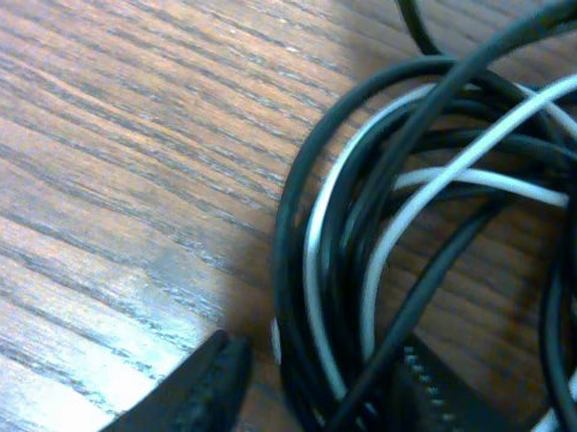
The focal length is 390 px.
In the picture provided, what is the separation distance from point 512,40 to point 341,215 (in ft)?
0.202

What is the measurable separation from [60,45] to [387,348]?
0.114 m

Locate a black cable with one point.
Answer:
(292, 258)

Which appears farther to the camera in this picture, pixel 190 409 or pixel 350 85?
pixel 350 85

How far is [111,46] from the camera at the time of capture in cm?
10.8

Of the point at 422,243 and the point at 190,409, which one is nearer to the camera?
the point at 190,409

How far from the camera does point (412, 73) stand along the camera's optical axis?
0.333 feet

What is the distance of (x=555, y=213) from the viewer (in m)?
0.100

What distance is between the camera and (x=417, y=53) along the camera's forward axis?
0.344 ft

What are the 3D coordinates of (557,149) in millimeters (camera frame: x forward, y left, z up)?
(88, -64, 16)

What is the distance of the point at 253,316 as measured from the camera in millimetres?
100

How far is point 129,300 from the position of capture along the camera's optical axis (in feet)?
0.333

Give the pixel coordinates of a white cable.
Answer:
[483,179]

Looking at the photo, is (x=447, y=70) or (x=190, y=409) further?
(x=447, y=70)

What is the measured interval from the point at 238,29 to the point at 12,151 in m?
0.068

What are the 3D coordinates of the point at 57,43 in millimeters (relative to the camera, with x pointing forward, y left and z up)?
(108, 62, 46)

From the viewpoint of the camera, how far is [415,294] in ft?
0.298

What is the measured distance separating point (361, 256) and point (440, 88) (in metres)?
0.042

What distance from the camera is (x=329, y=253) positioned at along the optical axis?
88 millimetres
